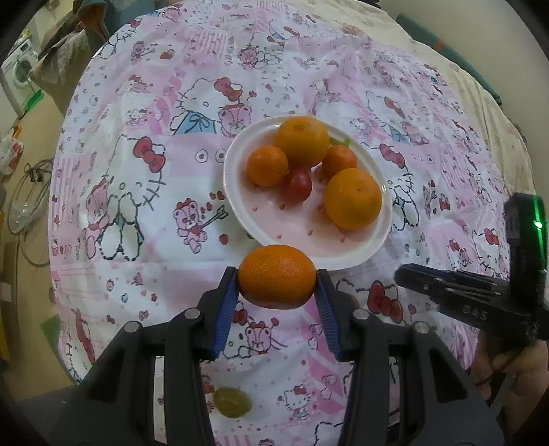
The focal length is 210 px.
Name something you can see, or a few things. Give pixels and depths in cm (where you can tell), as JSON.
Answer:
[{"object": "green grape", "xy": [232, 402]}, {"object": "mandarin", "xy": [276, 276], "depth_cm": 10.1}, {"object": "white plate", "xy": [347, 256], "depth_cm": 19.6}, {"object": "green light", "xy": [537, 225]}, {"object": "pink cartoon-print cloth", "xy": [144, 192], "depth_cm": 17.1}, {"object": "red tomato", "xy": [298, 184], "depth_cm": 21.2}]

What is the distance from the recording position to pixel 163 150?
20.1 cm

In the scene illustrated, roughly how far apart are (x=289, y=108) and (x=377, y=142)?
14.3 centimetres

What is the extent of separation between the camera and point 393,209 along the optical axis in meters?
0.246

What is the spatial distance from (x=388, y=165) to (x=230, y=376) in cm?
32.2

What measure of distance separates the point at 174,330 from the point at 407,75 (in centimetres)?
72.9

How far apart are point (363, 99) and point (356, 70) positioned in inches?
4.67

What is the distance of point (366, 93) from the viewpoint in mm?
338

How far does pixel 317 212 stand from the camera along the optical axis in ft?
0.760

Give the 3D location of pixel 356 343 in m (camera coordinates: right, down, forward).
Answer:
(0.028, 0.043, 0.061)

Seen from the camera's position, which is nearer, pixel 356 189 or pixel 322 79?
pixel 356 189

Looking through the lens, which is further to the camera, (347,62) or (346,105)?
(347,62)

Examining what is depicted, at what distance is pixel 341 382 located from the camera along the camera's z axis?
6.04 inches

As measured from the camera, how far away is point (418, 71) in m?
0.478

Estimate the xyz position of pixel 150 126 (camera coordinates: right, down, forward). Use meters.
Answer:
(-0.147, -0.110, 0.198)

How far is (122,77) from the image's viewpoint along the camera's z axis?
213 mm

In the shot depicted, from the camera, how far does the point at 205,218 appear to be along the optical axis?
7.56 inches

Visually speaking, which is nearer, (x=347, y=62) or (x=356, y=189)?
(x=356, y=189)
